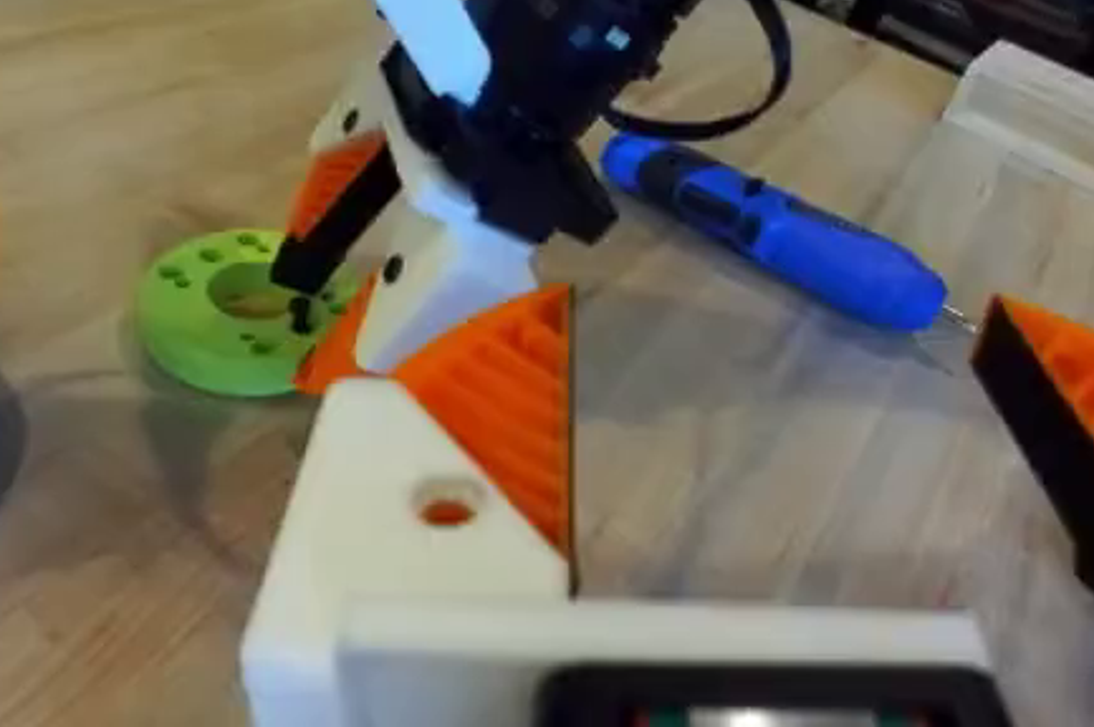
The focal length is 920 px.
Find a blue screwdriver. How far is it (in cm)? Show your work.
Position in the image: (812, 248)
Opposite edges: (768, 272), (803, 202)
Size in pixels = sqrt((803 - 768)**2 + (272 - 202)**2) = 78 px
Real size ~ 4.3 cm
Depth = focal length * real size / size in pixels = 920 * 4.3 / 78 = 50.7 cm
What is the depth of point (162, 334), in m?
0.350
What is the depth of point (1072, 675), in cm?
34.8
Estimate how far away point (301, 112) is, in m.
0.540
